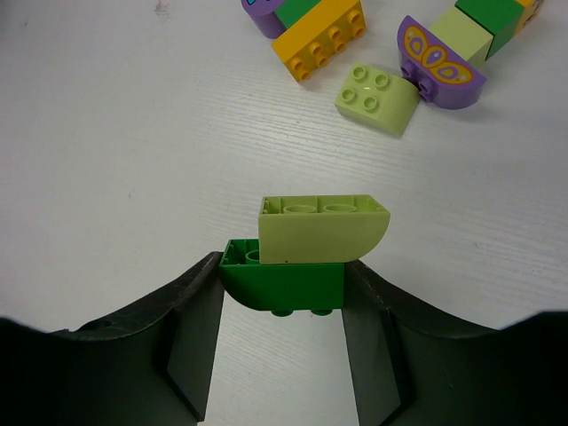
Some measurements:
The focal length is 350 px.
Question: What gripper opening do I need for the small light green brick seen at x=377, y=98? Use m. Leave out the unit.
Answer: 0.035

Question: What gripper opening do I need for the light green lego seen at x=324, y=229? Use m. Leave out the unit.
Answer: 0.047

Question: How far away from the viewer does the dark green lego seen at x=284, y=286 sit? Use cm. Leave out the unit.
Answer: 13.2

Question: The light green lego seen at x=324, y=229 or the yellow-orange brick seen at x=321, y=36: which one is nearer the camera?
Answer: light green lego

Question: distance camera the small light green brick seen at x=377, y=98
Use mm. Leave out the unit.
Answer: 226

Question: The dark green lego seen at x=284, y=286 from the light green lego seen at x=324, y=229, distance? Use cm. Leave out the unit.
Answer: 2.7

